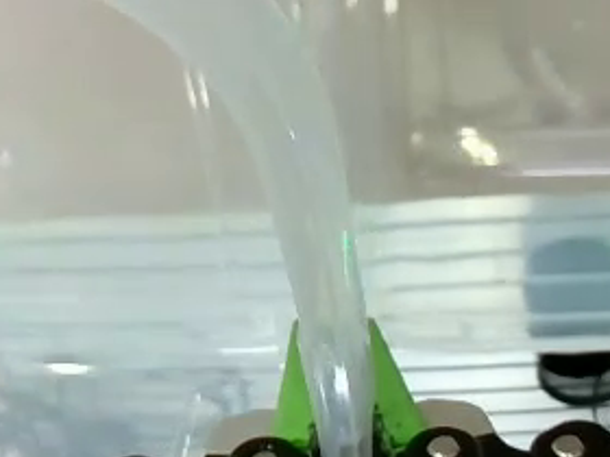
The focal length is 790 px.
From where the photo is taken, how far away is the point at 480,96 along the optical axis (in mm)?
363

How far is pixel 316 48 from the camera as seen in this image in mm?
356

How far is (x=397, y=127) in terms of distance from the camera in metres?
0.376

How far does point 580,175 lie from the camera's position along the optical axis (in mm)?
381

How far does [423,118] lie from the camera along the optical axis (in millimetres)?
372

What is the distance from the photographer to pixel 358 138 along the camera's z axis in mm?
381

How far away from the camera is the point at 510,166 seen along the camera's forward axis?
38.3 cm

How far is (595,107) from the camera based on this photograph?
0.358 meters

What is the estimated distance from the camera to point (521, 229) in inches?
15.97
